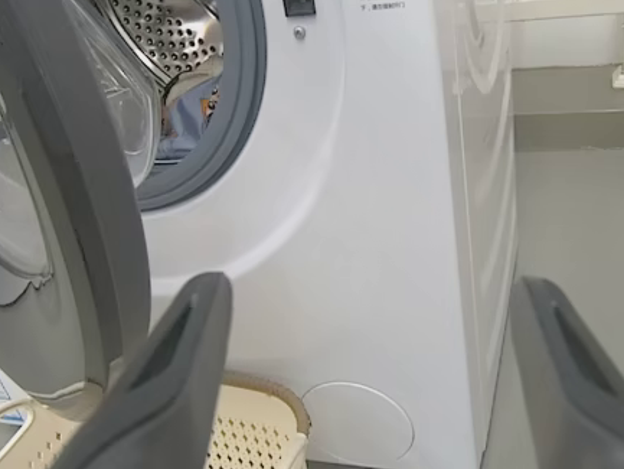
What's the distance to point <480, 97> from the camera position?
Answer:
The camera sees point <480, 97> at a depth of 573 millimeters.
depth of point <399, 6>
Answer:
Point <399, 6> appears at a camera distance of 414 millimeters.
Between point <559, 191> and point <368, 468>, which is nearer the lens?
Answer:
Looking at point <368, 468> and point <559, 191>, the camera sits closer to point <368, 468>.
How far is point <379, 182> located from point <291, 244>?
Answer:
As the crow flies, point <379, 182> to point <291, 244> is 92 millimeters.
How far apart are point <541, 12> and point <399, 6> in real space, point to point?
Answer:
Point <541, 12> and point <399, 6> sit about 782 millimeters from each other.
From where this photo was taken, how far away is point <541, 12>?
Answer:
The depth of point <541, 12> is 1095 millimeters.
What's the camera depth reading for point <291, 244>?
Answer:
From where the picture was taken, point <291, 244> is about 538 millimeters away.
